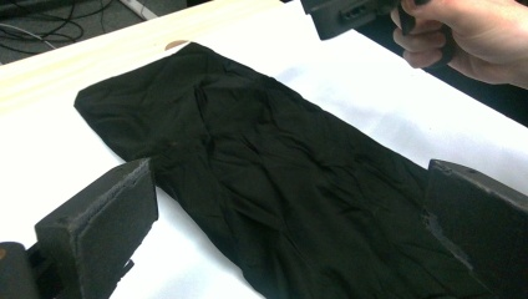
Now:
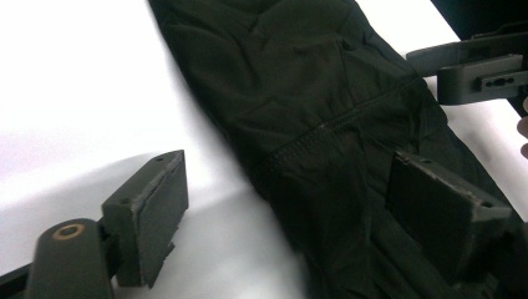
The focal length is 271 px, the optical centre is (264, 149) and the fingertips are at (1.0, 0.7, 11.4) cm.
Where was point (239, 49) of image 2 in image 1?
[134, 118]
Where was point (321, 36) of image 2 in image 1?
[190, 83]
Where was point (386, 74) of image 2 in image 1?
[236, 88]
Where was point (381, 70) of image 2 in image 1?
[232, 87]
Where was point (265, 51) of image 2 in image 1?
[152, 111]
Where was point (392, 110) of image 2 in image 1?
[250, 107]
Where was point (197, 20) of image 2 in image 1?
[105, 114]
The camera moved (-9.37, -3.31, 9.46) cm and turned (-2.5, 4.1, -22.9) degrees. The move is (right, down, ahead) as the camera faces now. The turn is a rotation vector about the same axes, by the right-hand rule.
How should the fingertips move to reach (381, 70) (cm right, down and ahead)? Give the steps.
In image 1: (232, 87)
Lens distortion: small
Without the rotation = (232, 87) rotated by (2.5, -4.1, 22.9) degrees = (242, 63)
Disparity in x = 242 - 381 = -139 px
Pixels from centre = 242 - 264 = -22 px
Depth = (focal length · move right - pixels from centre · move ahead) / disparity = (271 · (-9.37) - (-22) · 9.46) / (-139) = (-2539.27 - (-208.12)) / (-139) = -2331.15 / (-139) = 16.8 cm
Right of the camera = (x - centre x) · depth / focal length = (381 - 264) · 16.8 / 271 = 7.3 cm
Down from the camera = (y - centre y) · depth / focal length = (70 - 149) · 16.8 / 271 = -4.9 cm
From the fingertips = (right, down, depth) - fingertips = (7.3, -4.9, 16.8) - (1.0, 0.7, 11.4) = (6.3, -5.6, 5.4) cm
Between the fingers? no
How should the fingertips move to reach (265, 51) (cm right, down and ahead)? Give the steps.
In image 1: (152, 111)
Lens distortion: small
Without the rotation = (152, 111) rotated by (2.5, -4.1, 22.9) degrees = (155, 51)
Disparity in x = 155 - 265 = -110 px
Pixels from centre = 155 - 264 = -109 px
Depth = (focal length · move right - pixels from centre · move ahead) / disparity = (271 · (-9.37) - (-109) · 9.46) / (-110) = (-2539.27 - (-1031.14)) / (-110) = -1508.13 / (-110) = 13.7 cm
Right of the camera = (x - centre x) · depth / focal length = (265 - 264) · 13.7 / 271 = 0.1 cm
Down from the camera = (y - centre y) · depth / focal length = (51 - 149) · 13.7 / 271 = -5.0 cm
From the fingertips = (right, down, depth) - fingertips = (0.1, -5.0, 13.7) - (1.0, 0.7, 11.4) = (-0.9, -5.7, 2.3) cm
Between the fingers? no
